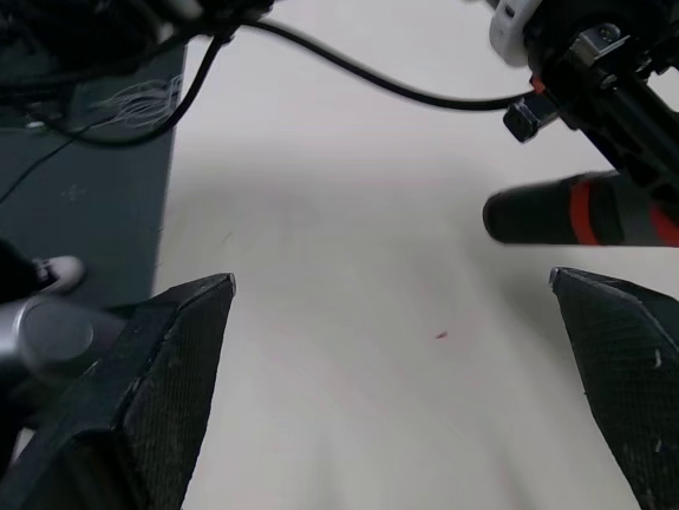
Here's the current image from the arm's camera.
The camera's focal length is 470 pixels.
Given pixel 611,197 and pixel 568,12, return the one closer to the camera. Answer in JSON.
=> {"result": "pixel 568,12"}
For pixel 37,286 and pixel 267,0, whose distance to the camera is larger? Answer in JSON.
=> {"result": "pixel 37,286"}
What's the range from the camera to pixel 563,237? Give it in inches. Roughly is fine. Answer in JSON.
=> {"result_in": 8}
